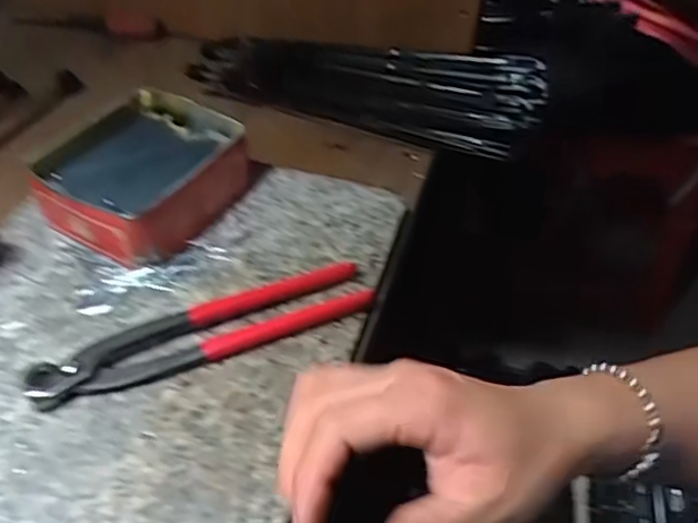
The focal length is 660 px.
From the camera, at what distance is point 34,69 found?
601 mm

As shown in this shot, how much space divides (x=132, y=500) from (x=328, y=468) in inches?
5.30

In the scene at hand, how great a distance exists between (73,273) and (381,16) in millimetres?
443

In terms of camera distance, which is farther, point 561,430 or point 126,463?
point 126,463

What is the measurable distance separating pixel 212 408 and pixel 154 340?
5.6cm

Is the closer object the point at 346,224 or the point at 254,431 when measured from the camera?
the point at 254,431

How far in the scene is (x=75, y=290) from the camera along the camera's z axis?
41.2 centimetres

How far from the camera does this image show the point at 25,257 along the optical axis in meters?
0.430

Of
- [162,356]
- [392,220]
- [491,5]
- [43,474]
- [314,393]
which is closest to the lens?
[314,393]

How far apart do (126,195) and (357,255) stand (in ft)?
0.516

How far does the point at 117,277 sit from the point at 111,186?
2.52 inches

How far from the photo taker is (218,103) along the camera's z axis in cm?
61.2

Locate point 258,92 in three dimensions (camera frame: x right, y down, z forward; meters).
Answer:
(-0.083, -0.156, 0.608)

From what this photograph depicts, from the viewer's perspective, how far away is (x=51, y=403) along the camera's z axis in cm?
34.9

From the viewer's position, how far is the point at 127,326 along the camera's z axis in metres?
0.392

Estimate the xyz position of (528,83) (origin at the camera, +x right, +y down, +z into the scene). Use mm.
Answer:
(153, -152, 561)

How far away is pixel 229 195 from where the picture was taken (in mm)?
466

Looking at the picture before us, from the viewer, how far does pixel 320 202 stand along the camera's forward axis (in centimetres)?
48.1

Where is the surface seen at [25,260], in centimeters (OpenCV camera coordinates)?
(-21.0, 0.0, 42.8)

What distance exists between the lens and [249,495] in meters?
0.323

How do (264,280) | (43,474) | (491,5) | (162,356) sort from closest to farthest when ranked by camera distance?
(43,474) < (162,356) < (264,280) < (491,5)

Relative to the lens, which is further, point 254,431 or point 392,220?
point 392,220

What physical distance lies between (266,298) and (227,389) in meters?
0.064
